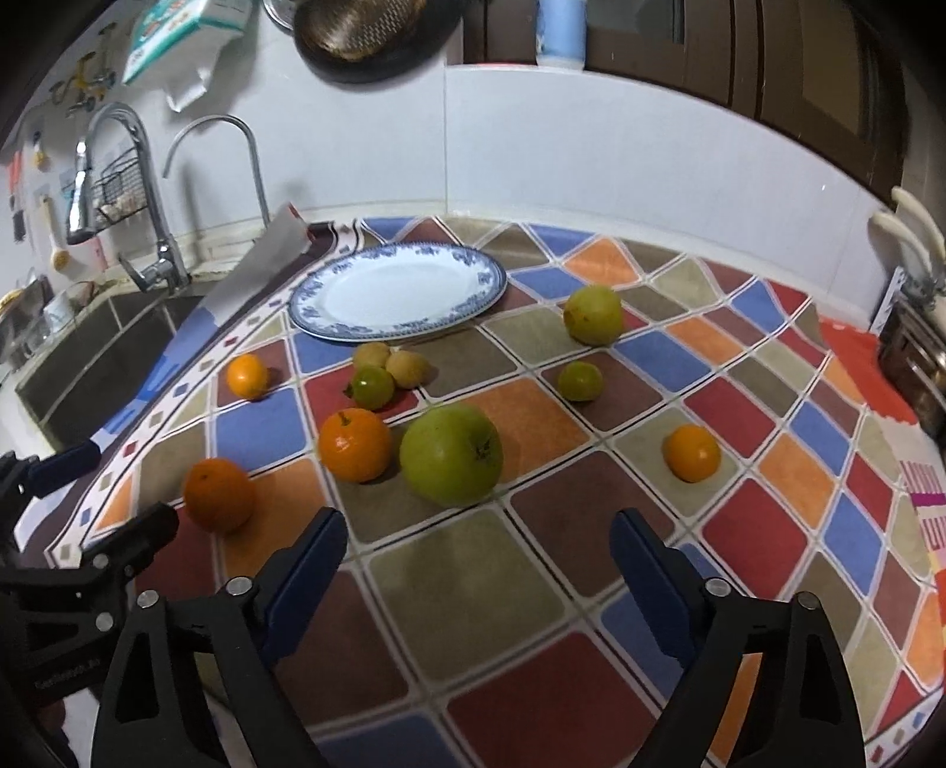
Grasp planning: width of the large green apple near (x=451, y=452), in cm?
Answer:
4.8
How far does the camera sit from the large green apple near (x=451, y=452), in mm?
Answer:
156
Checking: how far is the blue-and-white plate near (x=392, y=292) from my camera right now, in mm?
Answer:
345
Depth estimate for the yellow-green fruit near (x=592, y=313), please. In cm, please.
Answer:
25.8
